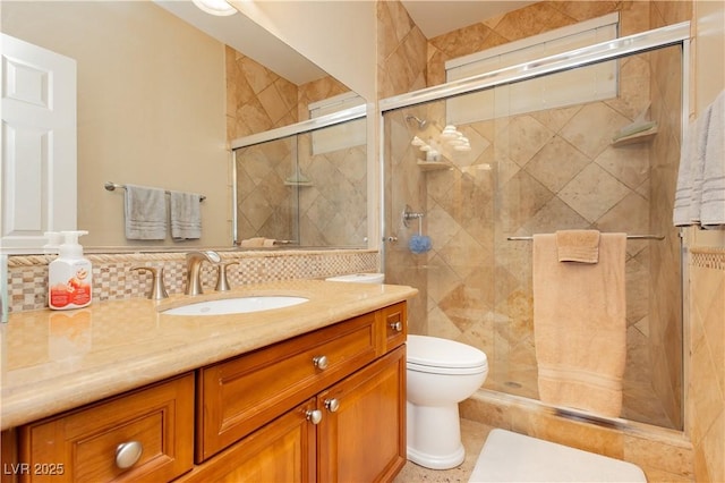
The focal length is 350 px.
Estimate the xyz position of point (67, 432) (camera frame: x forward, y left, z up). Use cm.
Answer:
(40, 34, -22)

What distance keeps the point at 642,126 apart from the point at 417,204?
1307mm

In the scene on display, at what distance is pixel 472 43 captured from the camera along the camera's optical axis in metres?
2.71

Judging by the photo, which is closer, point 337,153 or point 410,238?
point 337,153

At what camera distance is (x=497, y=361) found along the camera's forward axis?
7.06ft

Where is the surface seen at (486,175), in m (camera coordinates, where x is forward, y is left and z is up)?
(2.25, -0.80, 0.43)

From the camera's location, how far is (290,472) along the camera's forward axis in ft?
2.35

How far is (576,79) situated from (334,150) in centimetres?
146

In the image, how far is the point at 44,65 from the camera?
82 cm

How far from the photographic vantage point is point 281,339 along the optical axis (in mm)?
648

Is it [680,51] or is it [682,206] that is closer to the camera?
[682,206]

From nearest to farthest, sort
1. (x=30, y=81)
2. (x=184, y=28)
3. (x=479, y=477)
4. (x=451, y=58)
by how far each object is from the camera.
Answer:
(x=30, y=81) < (x=184, y=28) < (x=479, y=477) < (x=451, y=58)

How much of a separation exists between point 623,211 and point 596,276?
2.21 ft

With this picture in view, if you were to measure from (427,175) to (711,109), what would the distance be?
1542 millimetres

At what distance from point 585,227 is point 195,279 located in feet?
7.03

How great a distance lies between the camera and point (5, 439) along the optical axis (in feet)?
1.19

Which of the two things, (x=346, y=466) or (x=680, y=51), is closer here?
(x=346, y=466)

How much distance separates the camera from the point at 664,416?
1.50 meters

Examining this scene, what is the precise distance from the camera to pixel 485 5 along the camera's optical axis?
2.48 m

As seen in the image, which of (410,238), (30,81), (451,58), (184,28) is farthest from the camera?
(451,58)

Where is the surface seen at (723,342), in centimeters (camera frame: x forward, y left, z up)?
(105, -110, -31)

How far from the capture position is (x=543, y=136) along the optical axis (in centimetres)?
219

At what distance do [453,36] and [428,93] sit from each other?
3.63 feet
